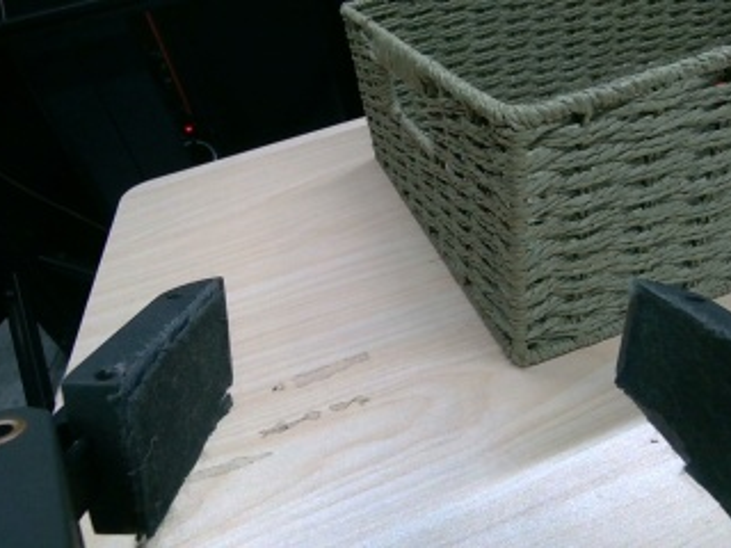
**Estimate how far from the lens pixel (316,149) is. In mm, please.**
462

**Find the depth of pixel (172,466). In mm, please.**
81

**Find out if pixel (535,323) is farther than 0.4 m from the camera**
nope

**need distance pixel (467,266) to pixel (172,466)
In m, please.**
0.196

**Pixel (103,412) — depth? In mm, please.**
68

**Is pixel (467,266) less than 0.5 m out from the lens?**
yep

